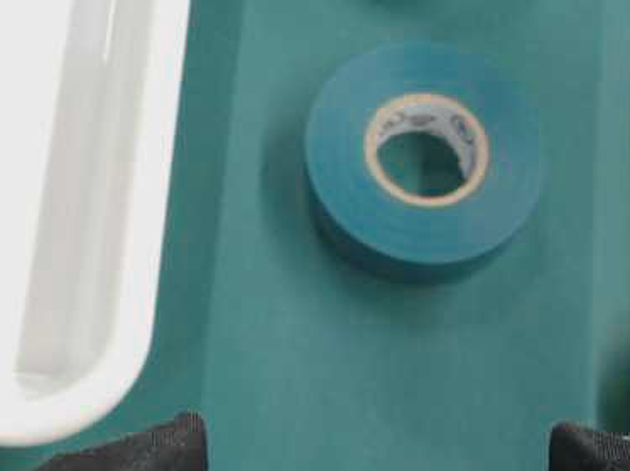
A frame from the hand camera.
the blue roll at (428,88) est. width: 2.8 in
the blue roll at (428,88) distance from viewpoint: 12.8 in
